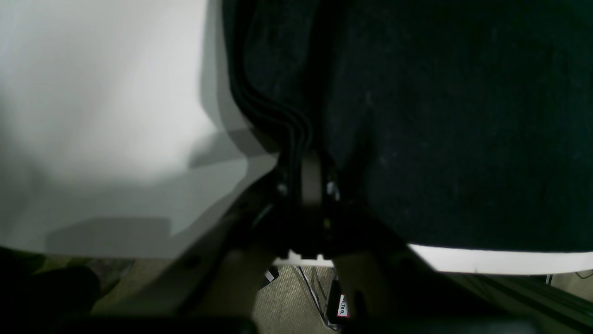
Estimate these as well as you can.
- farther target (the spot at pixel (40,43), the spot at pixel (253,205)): the spot at pixel (40,43)
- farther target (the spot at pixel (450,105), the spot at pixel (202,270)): the spot at pixel (450,105)
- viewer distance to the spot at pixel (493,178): 14.9 cm
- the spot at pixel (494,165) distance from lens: 14.9 cm
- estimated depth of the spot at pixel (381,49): 13.1 cm
